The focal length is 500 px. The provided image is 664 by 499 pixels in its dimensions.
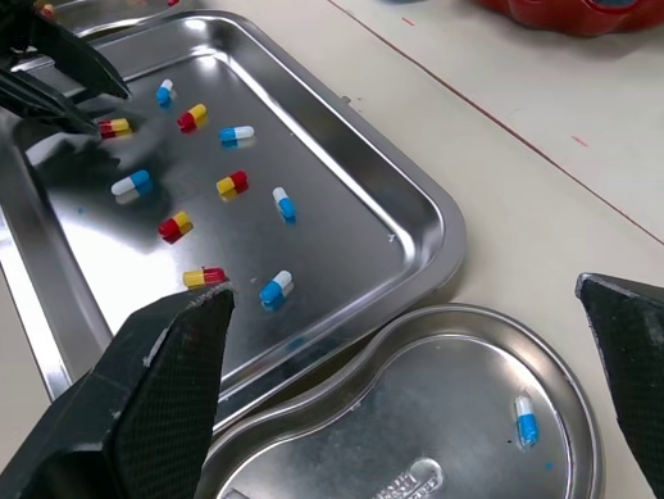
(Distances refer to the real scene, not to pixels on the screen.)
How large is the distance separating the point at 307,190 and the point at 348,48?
15.3 centimetres

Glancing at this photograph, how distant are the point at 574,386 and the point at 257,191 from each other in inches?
8.01

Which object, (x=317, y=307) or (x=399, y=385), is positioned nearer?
(x=399, y=385)

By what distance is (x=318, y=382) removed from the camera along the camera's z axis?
22.2 centimetres

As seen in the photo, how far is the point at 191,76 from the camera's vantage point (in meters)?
0.384

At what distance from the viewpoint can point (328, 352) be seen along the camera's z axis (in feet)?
0.709

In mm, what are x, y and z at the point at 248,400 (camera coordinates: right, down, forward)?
(-34, 61, 204)

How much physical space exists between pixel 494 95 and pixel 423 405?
236mm

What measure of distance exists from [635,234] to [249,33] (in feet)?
0.974

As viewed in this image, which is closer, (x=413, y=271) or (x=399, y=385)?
(x=399, y=385)

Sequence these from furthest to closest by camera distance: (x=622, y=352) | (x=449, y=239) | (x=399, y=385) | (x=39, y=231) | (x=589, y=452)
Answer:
(x=39, y=231) > (x=449, y=239) > (x=399, y=385) > (x=589, y=452) > (x=622, y=352)

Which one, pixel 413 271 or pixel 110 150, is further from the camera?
pixel 110 150

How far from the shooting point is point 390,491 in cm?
19.9

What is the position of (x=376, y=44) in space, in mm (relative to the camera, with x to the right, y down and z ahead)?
(35, -163, 398)

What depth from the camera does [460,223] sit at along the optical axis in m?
0.255

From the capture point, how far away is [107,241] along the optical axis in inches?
11.31

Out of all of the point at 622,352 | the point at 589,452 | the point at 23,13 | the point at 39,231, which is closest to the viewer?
the point at 622,352

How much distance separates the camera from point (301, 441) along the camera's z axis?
21.1 centimetres

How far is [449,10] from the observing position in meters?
0.427

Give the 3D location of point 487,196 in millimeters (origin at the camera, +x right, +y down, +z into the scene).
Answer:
(92, -31, 293)

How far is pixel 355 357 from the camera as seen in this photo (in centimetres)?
21.6

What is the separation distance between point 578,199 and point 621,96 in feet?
0.383

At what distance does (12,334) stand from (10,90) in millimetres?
149
